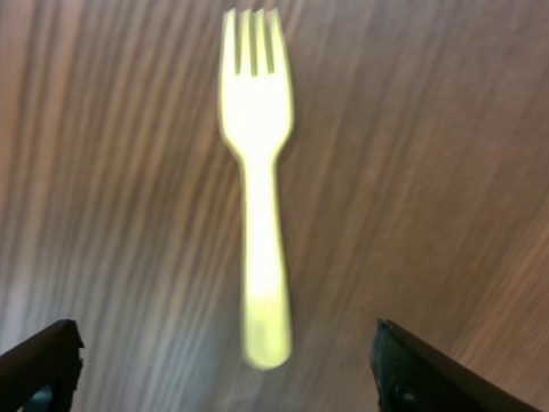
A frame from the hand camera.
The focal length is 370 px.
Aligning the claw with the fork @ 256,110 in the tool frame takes 1.1 centimeters to the right and 4.4 centimeters up.
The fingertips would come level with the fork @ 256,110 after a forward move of 6.8 centimeters.
